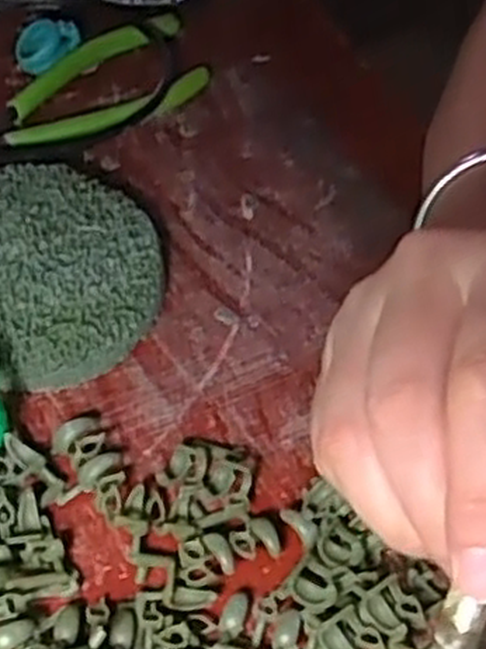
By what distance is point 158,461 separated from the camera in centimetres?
34.8

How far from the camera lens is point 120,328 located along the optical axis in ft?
1.211

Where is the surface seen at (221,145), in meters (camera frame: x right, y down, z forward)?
(-0.011, -0.082, 0.458)

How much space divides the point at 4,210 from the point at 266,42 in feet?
0.606

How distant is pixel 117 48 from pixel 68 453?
0.775 feet

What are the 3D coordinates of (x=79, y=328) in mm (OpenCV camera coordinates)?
(-64, 2, 361)

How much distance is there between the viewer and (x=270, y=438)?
359 millimetres

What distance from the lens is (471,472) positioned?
19.7cm

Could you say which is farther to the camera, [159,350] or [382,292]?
[159,350]

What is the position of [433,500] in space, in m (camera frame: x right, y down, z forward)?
(0.044, 0.041, 0.211)

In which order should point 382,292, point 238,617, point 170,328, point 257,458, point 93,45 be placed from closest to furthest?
point 382,292
point 238,617
point 257,458
point 170,328
point 93,45

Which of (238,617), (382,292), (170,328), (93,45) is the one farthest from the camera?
(93,45)

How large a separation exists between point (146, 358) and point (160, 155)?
11.9 centimetres

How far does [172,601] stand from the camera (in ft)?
1.000

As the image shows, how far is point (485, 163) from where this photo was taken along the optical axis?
1.220 feet

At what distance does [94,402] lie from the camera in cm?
36.4

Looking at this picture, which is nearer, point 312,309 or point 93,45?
point 312,309

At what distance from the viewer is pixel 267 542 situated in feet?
1.052

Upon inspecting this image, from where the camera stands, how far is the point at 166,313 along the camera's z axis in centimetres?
39.3

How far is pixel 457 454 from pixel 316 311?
7.99 inches

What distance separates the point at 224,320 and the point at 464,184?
0.350 ft

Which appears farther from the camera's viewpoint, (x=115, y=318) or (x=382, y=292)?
(x=115, y=318)

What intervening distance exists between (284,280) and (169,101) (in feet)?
0.384
